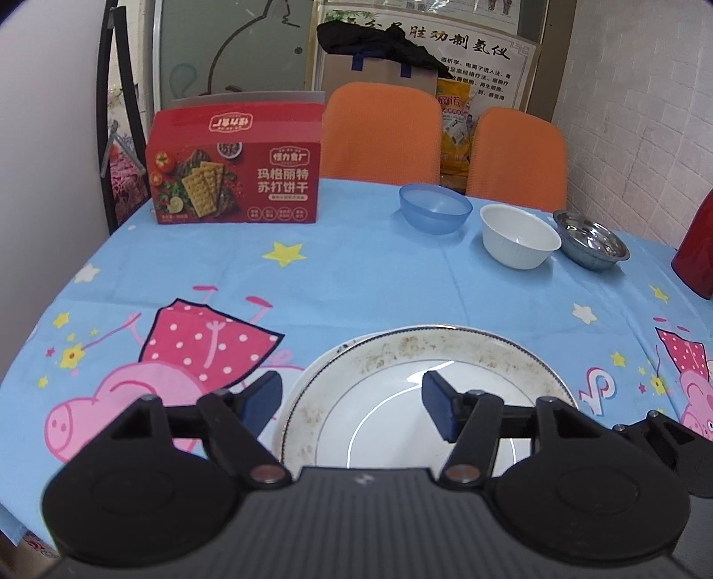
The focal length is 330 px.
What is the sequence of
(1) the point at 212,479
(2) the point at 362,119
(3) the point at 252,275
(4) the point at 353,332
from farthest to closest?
(2) the point at 362,119 > (3) the point at 252,275 > (4) the point at 353,332 > (1) the point at 212,479

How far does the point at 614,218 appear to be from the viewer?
837 mm

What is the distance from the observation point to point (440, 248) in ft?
1.31

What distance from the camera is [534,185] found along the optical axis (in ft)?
3.04

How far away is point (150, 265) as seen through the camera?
31.5 centimetres

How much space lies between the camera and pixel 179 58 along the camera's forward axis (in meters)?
1.03

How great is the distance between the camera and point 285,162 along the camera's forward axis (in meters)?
0.36

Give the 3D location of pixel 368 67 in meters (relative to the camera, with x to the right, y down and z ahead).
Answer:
(0.003, -0.797, 0.956)

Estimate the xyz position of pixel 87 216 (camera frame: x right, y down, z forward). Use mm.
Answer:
(-548, -158, 462)

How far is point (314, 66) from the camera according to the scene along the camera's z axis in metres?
1.08

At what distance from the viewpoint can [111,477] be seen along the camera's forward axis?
0.148 ft

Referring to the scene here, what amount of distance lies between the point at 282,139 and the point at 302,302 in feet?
0.63

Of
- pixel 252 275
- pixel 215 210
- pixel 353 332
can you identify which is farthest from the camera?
pixel 215 210

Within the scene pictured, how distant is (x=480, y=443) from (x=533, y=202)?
1.07 metres

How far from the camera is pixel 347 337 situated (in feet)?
0.90

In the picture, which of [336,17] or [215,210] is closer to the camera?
[215,210]

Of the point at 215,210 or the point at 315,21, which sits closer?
the point at 215,210

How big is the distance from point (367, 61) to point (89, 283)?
1.09 metres

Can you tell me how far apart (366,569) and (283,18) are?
1546 mm

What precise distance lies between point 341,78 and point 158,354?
1.11 metres

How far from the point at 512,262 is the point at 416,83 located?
0.95m

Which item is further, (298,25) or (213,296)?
(298,25)

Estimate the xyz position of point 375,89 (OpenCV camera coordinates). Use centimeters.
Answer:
(2.3, -58.8, 81.0)
